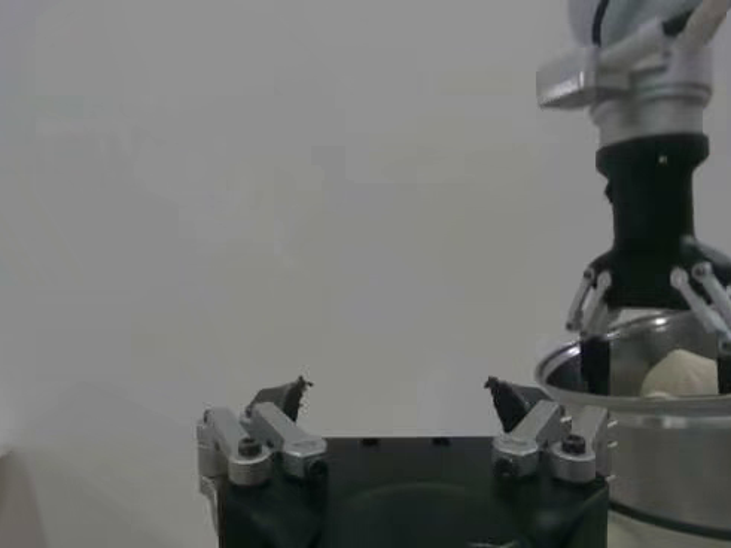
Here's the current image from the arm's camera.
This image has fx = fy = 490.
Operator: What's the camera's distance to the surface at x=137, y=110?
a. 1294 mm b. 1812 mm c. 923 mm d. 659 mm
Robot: d.
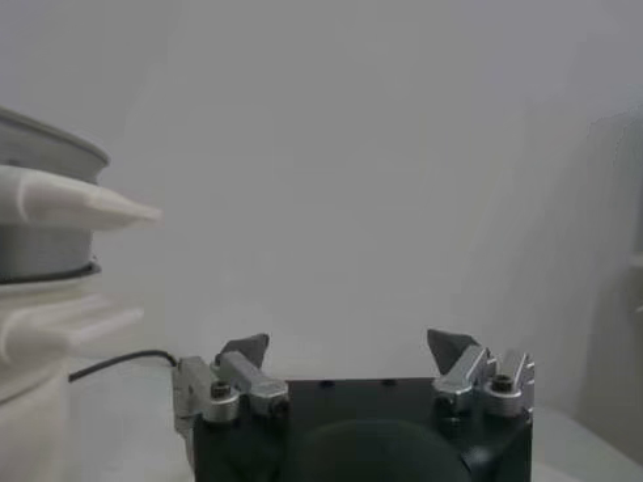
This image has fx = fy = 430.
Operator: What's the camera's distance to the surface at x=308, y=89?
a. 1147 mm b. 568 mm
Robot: b.
